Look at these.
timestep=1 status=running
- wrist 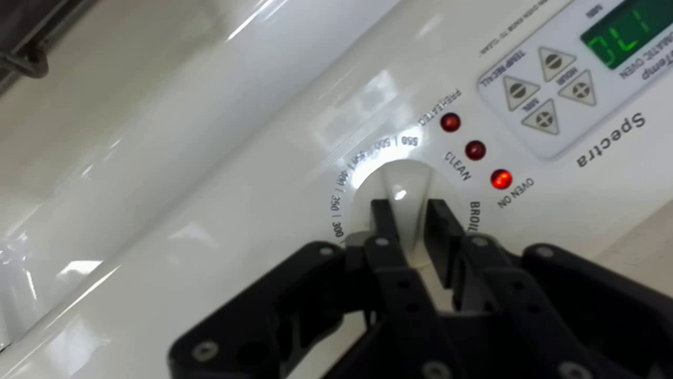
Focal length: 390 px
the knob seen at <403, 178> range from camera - 184 mm
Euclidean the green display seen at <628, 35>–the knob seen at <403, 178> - 121 mm
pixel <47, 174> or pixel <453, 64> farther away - Pixel <47, 174>
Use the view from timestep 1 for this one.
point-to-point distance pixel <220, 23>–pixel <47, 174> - 178 mm
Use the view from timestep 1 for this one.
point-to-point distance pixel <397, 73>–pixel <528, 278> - 120 mm
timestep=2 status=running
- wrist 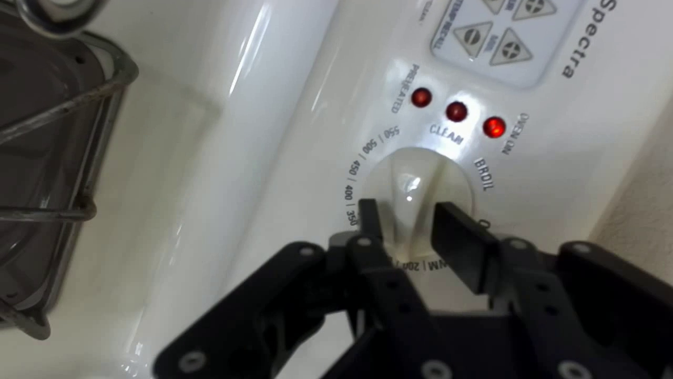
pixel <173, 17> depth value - 280 mm
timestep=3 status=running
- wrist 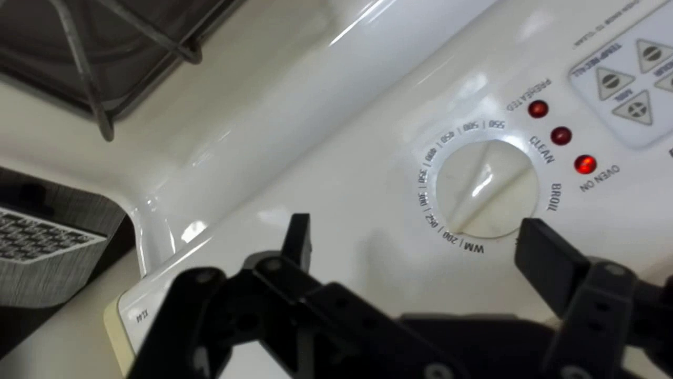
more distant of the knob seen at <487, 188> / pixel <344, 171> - Pixel <344, 171>
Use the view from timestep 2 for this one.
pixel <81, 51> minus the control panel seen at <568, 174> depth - 94 mm
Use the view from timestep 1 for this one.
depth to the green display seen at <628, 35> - 177 mm
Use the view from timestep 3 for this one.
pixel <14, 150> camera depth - 313 mm
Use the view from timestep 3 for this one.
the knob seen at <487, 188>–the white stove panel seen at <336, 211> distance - 87 mm
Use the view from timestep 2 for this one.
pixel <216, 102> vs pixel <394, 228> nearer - Pixel <394, 228>
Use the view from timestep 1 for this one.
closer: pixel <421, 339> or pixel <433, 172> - Pixel <421, 339>
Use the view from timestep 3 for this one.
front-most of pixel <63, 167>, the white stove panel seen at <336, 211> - The white stove panel seen at <336, 211>
